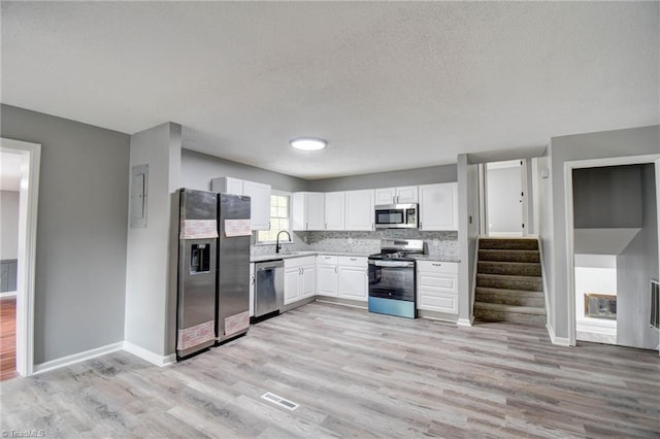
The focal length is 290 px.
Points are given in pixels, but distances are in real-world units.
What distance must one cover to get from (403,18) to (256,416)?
2.75 metres

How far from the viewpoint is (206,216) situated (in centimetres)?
329

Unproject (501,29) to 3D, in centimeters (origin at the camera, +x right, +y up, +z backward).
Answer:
(95, 106, -159)

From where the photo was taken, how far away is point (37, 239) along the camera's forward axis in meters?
2.72

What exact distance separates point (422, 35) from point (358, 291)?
13.8ft

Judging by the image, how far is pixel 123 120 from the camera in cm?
297

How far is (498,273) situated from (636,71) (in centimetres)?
393

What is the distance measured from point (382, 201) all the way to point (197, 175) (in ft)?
10.3

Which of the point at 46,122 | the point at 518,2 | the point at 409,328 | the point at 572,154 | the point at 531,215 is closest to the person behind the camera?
the point at 518,2

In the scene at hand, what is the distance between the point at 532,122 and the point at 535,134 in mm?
481

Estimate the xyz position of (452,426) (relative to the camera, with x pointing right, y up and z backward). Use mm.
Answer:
(857, -1449, -2016)

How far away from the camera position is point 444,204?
4.79 meters

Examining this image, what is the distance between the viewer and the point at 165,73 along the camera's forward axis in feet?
6.77

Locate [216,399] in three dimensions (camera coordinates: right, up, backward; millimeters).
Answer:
(-928, -1466, -2342)

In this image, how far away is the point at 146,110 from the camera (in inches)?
108

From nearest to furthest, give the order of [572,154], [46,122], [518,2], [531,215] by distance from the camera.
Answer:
[518,2], [46,122], [572,154], [531,215]

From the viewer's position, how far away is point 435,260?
4477 mm

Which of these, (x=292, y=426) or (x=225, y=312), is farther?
(x=225, y=312)

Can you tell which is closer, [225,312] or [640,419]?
[640,419]

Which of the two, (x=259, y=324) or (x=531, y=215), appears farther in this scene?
(x=531, y=215)

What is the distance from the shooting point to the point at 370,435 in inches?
75.9

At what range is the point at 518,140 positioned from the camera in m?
3.58

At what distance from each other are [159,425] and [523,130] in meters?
4.34
